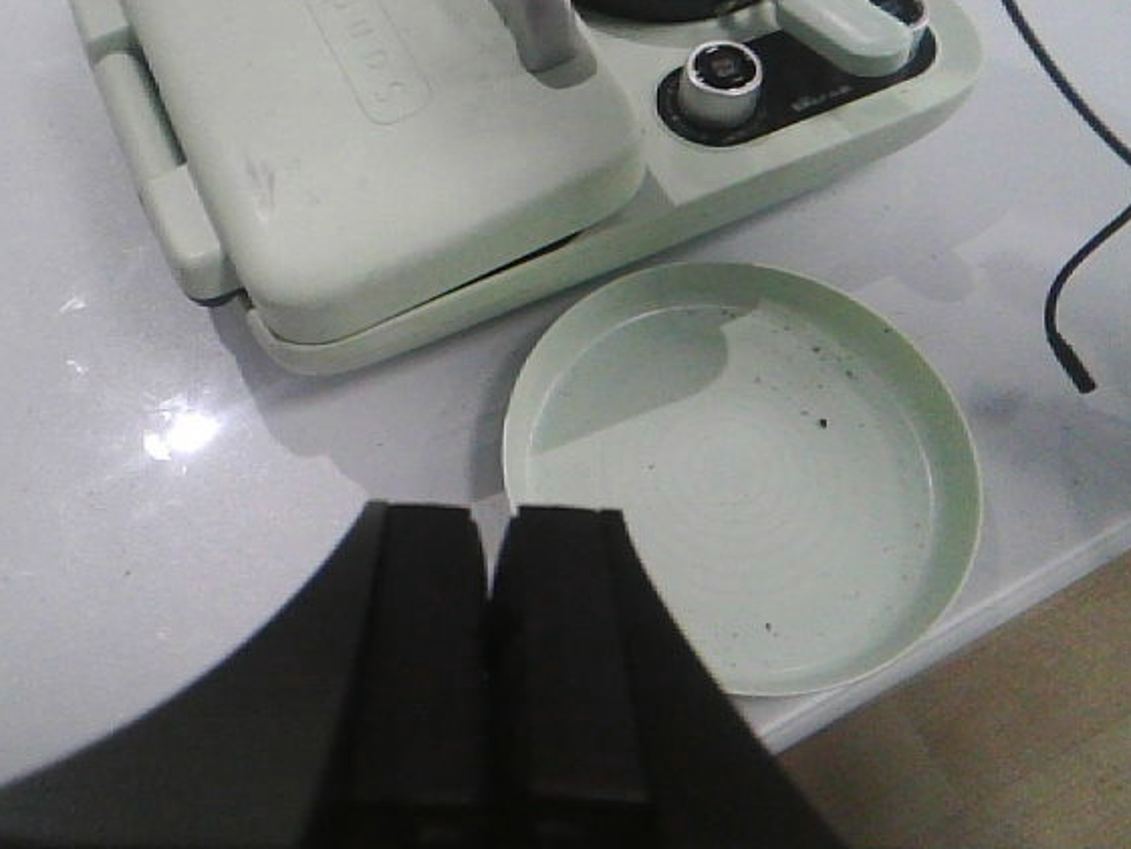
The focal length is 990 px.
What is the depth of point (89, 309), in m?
0.457
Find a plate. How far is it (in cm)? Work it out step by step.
Pixel: (773, 438)
Edge pixels: (575, 304), (936, 618)
Apparent size = sqrt((936 - 575)^2 + (618 - 304)^2) = 478 px
Actual size: about 18.2 cm
Depth = focal length * actual size / apparent size = 990 * 18.2 / 478 = 37.7 cm
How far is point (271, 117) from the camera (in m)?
0.381
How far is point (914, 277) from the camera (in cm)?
45.6
